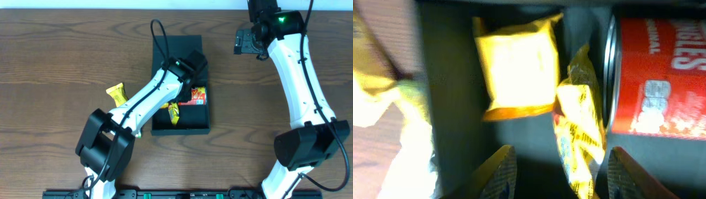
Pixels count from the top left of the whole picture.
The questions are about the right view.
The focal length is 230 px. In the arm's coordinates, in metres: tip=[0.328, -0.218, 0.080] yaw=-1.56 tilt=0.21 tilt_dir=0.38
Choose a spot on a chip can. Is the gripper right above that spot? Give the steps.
Chip can: pixel (685, 84)
Spot straight below the gripper: (564, 110)
Error right in the picture ≈ 0.054 m
Error up in the picture ≈ 0.029 m
Picture right, in the arm's axes = (cos(yaw), sin(yaw)) = (cos(-1.56), sin(-1.56)) = (0.011, -1.000)
Picture up, in the arm's axes = (-sin(yaw), cos(yaw)) = (1.000, 0.011)
Move = error right × picture right + error up × picture up = 0.054 × (0.011, -1.000) + 0.029 × (1.000, 0.011) = (0.030, -0.054) m
New position = tip + move = (0.328, -0.218) + (0.030, -0.054) = (0.358, -0.272) m
Distance to move = √(0.030² + (-0.054)²) = 0.062 m
Lined up (within 0.02 m)? 0.062 ≥ 0.02, so no
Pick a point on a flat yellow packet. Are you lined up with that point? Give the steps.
Flat yellow packet: pixel (518, 67)
Spot straight below the gripper: (564, 110)
Error right in the picture ≈ -0.030 m
Error up in the picture ≈ 0.025 m
Picture right, in the arm's axes = (cos(yaw), sin(yaw)) = (cos(-1.56), sin(-1.56)) = (0.011, -1.000)
Picture up, in the arm's axes = (-sin(yaw), cos(yaw)) = (1.000, 0.011)
Move = error right × picture right + error up × picture up = -0.030 × (0.011, -1.000) + 0.025 × (1.000, 0.011) = (0.025, 0.030) m
New position = tip + move = (0.328, -0.218) + (0.025, 0.030) = (0.353, -0.188) m
Distance to move = √(0.025² + 0.030²) = 0.039 m
Lined up (within 0.02 m)? 0.039 ≥ 0.02, so no
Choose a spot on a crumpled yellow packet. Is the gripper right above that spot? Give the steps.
Crumpled yellow packet: pixel (580, 119)
Spot straight below the gripper: (564, 110)
Error right in the picture ≈ 0.010 m
Error up in the picture ≈ -0.004 m
Picture right, in the arm's axes = (cos(yaw), sin(yaw)) = (cos(-1.56), sin(-1.56)) = (0.011, -1.000)
Picture up, in the arm's axes = (-sin(yaw), cos(yaw)) = (1.000, 0.011)
Move = error right × picture right + error up × picture up = 0.010 × (0.011, -1.000) + (-0.004) × (1.000, 0.011) = (-0.004, -0.010) m
New position = tip + move = (0.328, -0.218) + (-0.004, -0.010) = (0.324, -0.228) m
Distance to move = √((-0.004)² + (-0.010)²) = 0.011 m
Lined up (within 0.02 m)? 0.011 < 0.02, so yes
